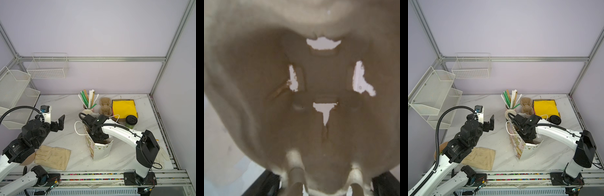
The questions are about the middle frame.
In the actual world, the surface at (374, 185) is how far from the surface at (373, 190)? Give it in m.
~0.004 metres
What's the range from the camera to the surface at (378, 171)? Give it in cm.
The camera is 7.0 centimetres from the surface at (378, 171).
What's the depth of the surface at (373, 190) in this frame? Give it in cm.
Around 7.2 centimetres.
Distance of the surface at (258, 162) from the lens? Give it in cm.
About 8.2 centimetres from the camera.
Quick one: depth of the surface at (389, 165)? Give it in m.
The surface at (389, 165) sits about 0.069 metres away.
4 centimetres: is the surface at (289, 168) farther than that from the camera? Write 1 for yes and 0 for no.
1
